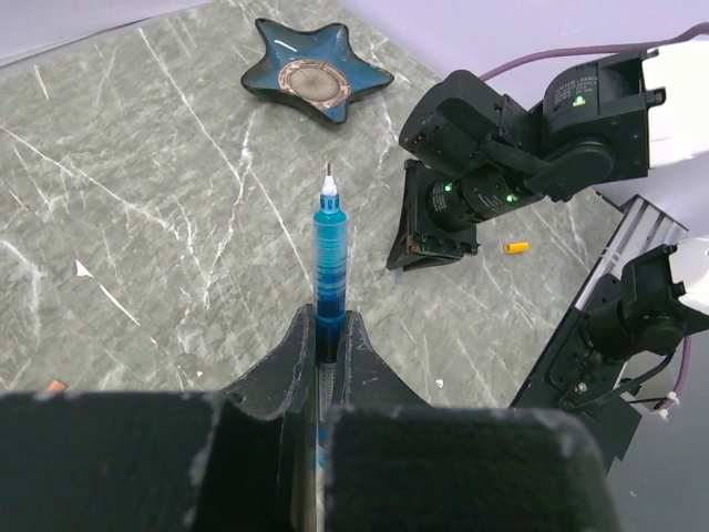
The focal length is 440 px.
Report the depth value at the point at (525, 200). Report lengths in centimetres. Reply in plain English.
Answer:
The point at (525, 200) lies at roughly 34.8 cm from the camera.
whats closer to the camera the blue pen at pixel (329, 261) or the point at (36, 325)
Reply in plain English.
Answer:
The blue pen at pixel (329, 261) and the point at (36, 325) differ in depth, and the closer of them is the blue pen at pixel (329, 261).
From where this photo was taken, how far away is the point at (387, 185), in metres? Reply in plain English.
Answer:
From the viewpoint of this photo, the point at (387, 185) is 0.579 m away.
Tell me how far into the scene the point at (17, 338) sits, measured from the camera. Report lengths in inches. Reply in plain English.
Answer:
The range from the camera to the point at (17, 338) is 15.4 in.
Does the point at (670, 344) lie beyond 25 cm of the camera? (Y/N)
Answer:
Y
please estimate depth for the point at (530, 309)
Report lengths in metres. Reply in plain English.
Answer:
Relative to the camera, the point at (530, 309) sits at a depth of 0.535 m.
